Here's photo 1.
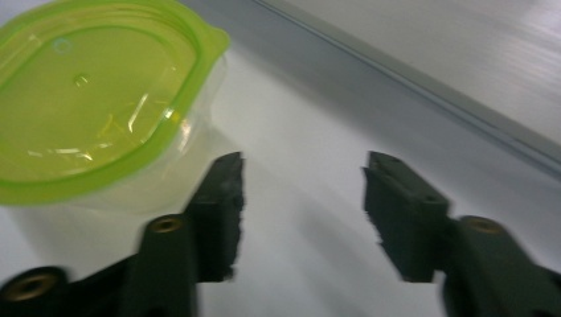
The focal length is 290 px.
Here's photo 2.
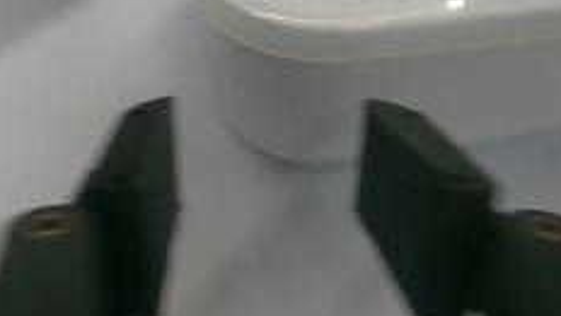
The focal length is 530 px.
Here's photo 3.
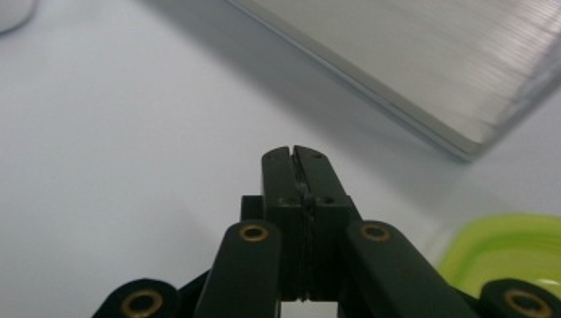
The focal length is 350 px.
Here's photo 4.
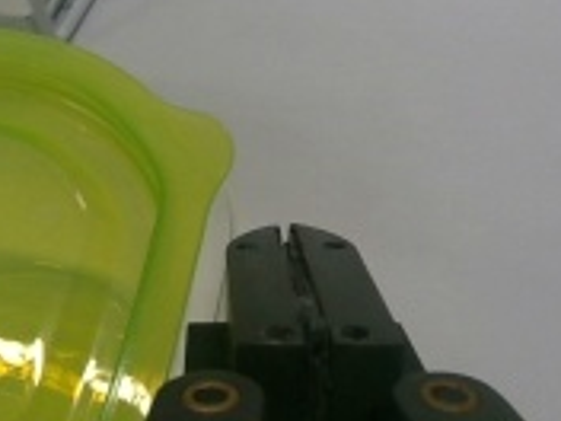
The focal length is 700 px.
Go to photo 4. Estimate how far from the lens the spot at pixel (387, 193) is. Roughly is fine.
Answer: approximately 0.19 m
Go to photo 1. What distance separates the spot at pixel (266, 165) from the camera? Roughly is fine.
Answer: approximately 0.16 m
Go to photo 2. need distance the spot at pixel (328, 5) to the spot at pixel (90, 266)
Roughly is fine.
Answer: approximately 0.07 m
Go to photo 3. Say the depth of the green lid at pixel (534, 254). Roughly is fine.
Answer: approximately 0.17 m
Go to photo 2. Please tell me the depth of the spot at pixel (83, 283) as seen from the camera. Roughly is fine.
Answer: approximately 0.06 m
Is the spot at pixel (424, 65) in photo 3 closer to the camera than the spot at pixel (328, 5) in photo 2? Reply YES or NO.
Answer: NO
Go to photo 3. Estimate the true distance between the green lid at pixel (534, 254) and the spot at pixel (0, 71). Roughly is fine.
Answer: approximately 0.31 m
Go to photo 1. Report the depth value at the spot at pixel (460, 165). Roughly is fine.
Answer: approximately 0.15 m
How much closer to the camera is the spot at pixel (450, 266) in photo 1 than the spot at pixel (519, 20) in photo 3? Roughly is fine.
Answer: 0.17 m
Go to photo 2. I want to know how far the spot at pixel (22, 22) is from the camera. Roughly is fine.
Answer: approximately 0.18 m
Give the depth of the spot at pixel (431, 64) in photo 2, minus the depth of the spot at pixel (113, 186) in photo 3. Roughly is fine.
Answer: -0.06 m
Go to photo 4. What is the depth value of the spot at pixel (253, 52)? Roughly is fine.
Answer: approximately 0.21 m
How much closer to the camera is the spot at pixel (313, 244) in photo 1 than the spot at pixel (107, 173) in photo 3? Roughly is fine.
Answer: 0.04 m
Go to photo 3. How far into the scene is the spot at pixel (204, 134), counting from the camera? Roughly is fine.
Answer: approximately 0.20 m
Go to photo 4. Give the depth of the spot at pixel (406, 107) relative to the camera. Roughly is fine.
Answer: approximately 0.20 m
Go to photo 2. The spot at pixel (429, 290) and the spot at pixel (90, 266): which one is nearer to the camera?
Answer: the spot at pixel (90, 266)
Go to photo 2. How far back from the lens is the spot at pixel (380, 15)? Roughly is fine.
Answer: approximately 0.10 m
